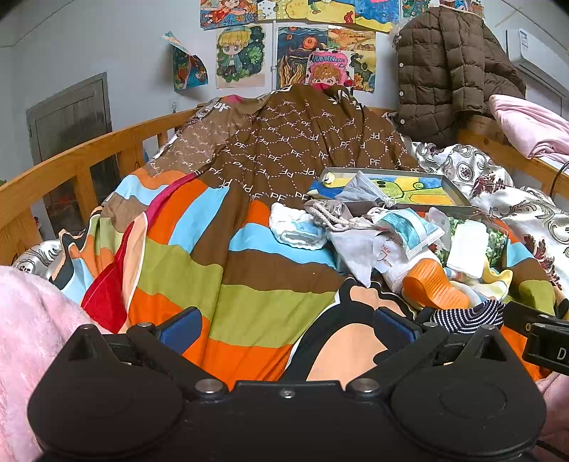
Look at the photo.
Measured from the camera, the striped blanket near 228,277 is 33.9 cm away.
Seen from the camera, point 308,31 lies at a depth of 103.5 cm.
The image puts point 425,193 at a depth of 62.5 cm.
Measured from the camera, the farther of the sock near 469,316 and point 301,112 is point 301,112.
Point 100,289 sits 24.8 cm from the camera.
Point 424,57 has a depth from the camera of 77.1 cm.
